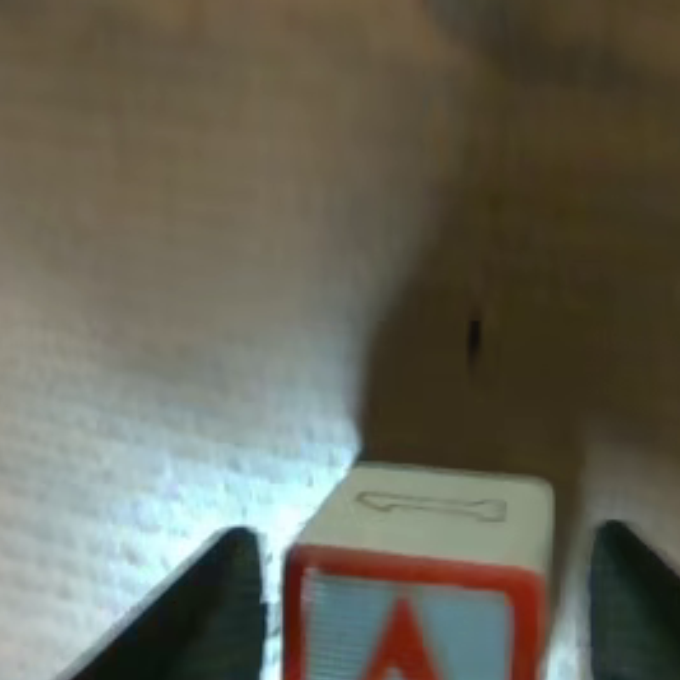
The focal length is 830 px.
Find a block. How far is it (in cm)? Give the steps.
Pixel: (413, 604)
Edges: (283, 606), (546, 606)
Span in pixels = 546 - 283 = 263 px
Actual span ~ 2.6 cm
Distance from the camera = focal length * actual span / span in pixels = 830 * 2.6 / 263 = 8.2 cm
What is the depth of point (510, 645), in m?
0.080
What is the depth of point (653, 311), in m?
0.111
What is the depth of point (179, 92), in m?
0.119
